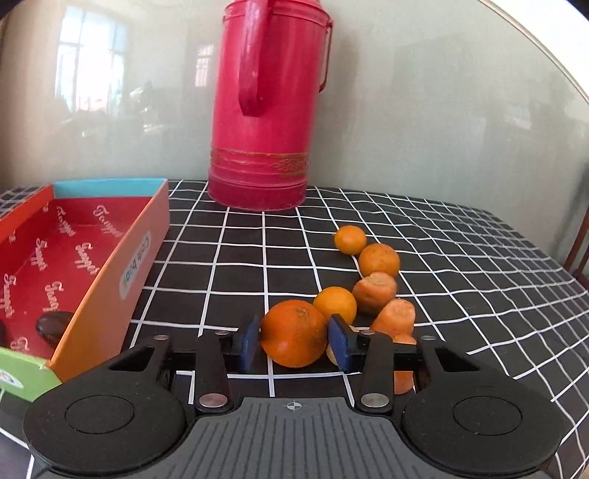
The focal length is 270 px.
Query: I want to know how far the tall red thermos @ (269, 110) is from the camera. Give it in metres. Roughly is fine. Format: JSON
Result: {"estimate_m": 0.29}
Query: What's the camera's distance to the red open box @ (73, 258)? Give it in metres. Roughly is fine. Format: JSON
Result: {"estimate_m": 0.21}
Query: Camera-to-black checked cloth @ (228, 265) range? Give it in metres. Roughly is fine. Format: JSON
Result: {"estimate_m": 0.24}
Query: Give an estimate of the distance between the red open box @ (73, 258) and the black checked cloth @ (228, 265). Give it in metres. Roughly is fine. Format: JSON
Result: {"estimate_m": 0.16}
